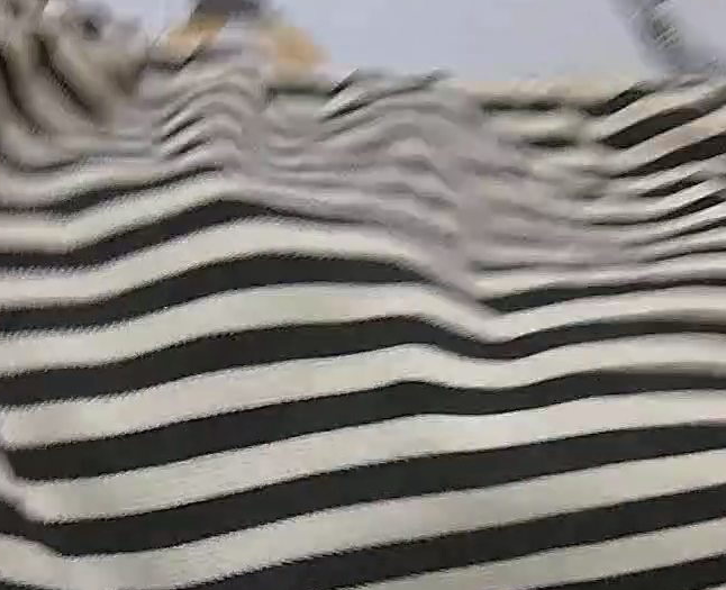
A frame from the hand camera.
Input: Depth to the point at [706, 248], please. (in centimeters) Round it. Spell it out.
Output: twenty-four centimetres
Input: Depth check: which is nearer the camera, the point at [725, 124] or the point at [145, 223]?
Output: the point at [145, 223]
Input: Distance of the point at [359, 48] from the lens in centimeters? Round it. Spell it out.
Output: thirty-one centimetres
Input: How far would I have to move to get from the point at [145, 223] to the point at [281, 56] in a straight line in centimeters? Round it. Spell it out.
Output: twelve centimetres
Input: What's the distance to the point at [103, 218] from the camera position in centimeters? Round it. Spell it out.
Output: nineteen centimetres
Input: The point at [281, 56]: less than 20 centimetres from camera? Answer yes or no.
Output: no
